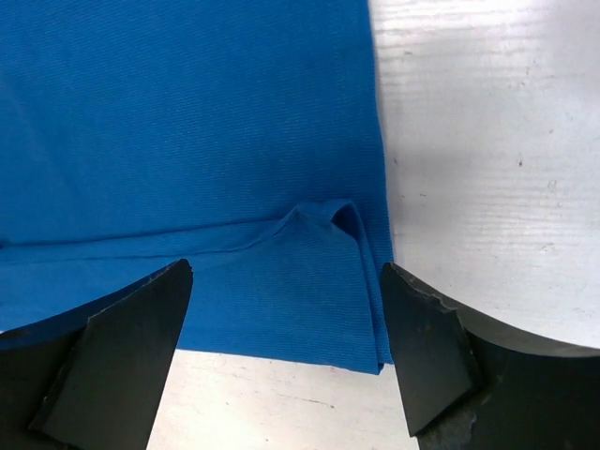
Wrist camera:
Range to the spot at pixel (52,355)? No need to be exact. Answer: 7cm
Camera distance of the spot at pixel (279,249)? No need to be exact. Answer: 22cm
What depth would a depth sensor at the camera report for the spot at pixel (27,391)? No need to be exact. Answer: 6cm
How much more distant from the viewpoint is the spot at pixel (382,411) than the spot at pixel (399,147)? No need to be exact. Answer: 7cm
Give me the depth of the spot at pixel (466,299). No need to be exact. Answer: 19cm
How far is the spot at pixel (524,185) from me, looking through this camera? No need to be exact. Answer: 16cm
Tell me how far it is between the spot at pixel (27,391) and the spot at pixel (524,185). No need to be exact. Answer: 18cm
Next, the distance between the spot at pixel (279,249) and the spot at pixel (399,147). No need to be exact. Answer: 9cm
